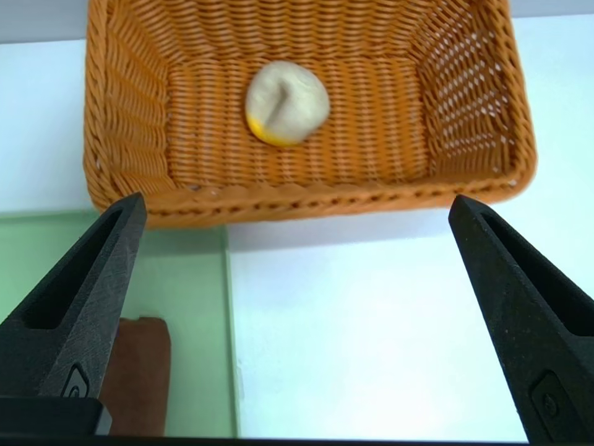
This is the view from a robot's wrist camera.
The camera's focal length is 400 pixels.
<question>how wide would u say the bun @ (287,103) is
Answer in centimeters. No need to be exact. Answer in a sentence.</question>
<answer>The width across the bun @ (287,103) works out to 6 cm.</answer>
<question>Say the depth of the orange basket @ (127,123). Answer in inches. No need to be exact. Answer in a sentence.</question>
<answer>In camera coordinates, the orange basket @ (127,123) has a depth of 11 in.</answer>
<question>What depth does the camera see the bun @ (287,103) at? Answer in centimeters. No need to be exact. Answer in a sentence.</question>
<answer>The distance between the lens and the bun @ (287,103) is 31 cm.</answer>
